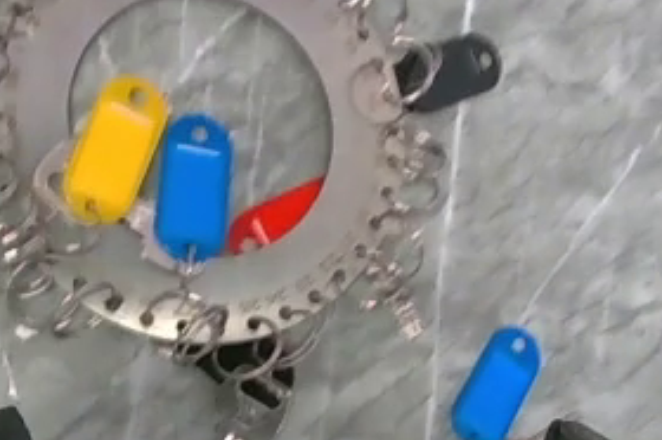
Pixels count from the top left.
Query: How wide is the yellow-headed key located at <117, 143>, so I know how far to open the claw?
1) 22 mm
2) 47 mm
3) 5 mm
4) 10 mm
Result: 1
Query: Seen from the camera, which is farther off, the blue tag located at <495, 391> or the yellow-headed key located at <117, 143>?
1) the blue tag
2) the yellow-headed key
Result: 1
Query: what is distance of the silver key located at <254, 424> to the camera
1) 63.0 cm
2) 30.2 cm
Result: 2
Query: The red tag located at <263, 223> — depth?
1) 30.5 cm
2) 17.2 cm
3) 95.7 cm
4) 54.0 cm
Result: 1
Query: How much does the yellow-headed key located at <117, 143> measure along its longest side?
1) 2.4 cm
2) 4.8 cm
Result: 2
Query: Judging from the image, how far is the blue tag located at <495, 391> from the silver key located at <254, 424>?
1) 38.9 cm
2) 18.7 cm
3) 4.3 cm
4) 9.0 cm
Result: 4
